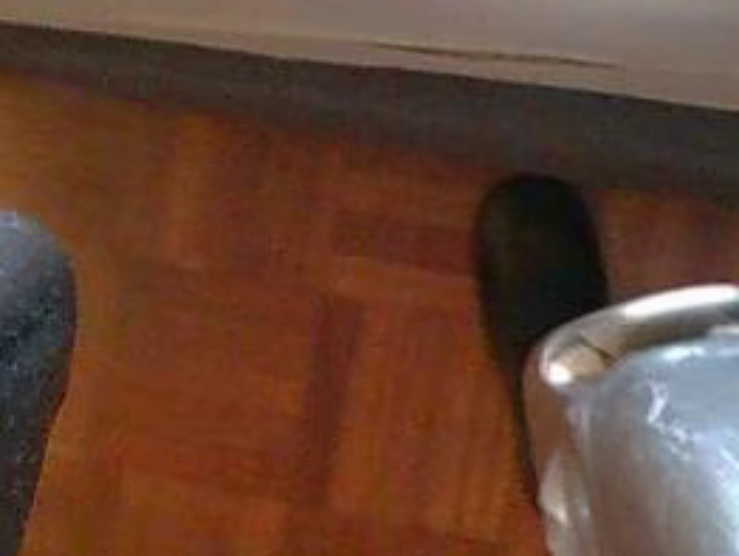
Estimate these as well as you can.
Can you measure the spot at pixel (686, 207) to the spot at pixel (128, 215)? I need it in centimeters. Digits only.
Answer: 33.6
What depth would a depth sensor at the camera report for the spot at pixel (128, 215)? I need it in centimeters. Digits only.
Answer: 70.3
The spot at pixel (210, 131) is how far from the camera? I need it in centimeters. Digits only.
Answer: 68.8
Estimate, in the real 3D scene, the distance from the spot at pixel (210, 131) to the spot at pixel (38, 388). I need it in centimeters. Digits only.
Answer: 60.8
